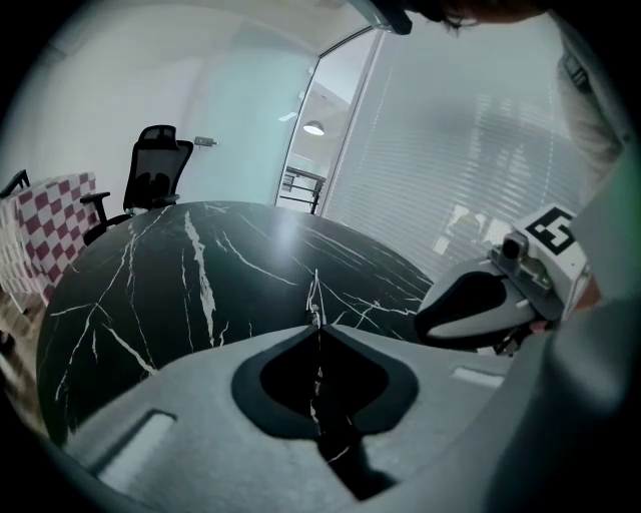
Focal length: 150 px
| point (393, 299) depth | 0.25m |
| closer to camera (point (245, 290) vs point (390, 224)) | point (245, 290) |
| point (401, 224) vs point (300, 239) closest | point (300, 239) |
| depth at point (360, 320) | 0.19m |
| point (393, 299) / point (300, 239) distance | 0.24m |
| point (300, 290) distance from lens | 0.21m |
